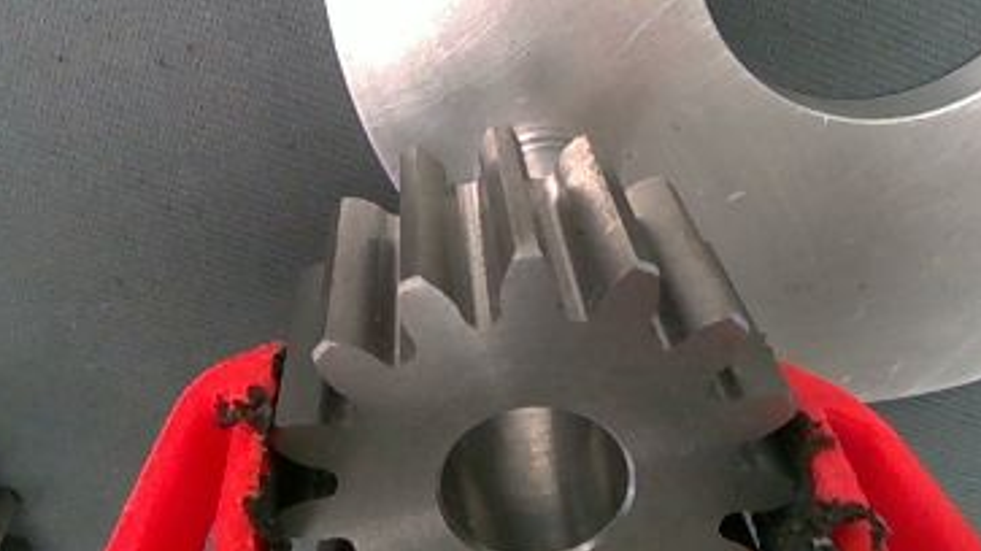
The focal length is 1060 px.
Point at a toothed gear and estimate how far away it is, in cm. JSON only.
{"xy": [536, 390], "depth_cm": 8.0}
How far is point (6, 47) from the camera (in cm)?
13.2
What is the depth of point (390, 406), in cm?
8.1
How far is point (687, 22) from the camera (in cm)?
12.8
